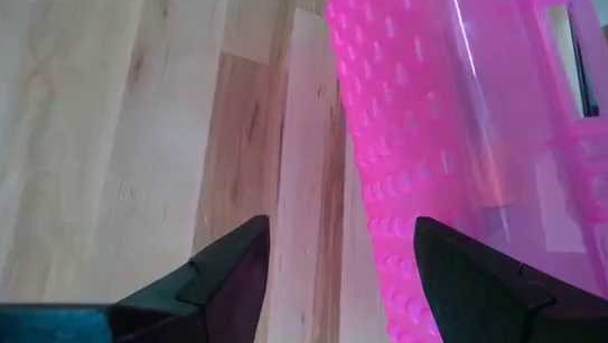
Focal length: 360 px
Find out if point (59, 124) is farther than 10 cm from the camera yes
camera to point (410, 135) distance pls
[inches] 5 in
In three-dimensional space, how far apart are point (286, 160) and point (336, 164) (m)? 0.04 m
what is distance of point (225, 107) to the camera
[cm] 21 cm
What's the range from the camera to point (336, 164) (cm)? 24 cm
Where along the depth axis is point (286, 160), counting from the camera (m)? 0.22 m
